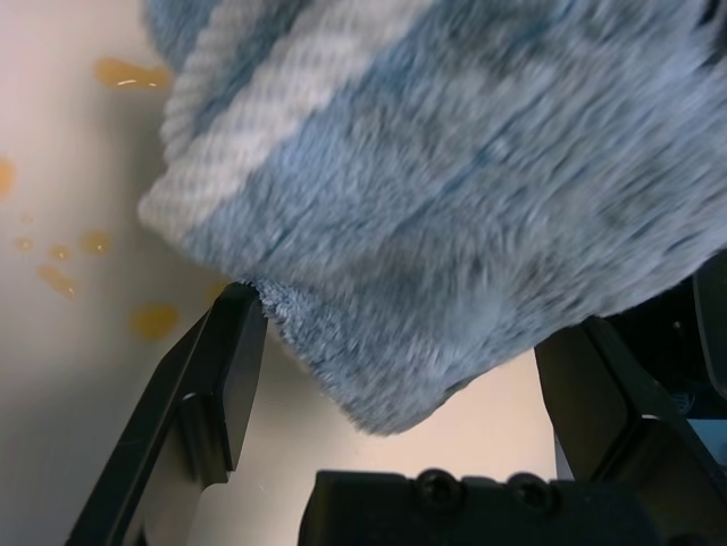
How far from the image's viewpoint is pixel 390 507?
56 millimetres

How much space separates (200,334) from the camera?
0.088 meters

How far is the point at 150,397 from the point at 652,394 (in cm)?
8.9

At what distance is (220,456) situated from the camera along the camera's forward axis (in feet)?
0.283

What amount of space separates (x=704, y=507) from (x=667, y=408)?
16 mm

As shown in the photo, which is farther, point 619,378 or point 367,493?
point 619,378

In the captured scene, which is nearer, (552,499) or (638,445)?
(552,499)

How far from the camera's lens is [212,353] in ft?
0.276

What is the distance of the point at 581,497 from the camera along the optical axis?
2.31 inches

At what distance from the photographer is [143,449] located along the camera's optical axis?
66 millimetres

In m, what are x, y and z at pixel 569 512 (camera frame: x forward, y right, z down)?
(0.057, 0.026, 0.030)

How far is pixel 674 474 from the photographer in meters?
0.076

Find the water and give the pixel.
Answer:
(68, 251)

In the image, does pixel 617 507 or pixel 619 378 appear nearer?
pixel 617 507

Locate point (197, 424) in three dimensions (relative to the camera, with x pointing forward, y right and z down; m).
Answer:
(0.079, -0.029, 0.026)

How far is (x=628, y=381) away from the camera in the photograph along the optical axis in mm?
85

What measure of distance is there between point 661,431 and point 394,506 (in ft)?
0.174

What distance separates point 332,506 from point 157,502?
0.094 feet
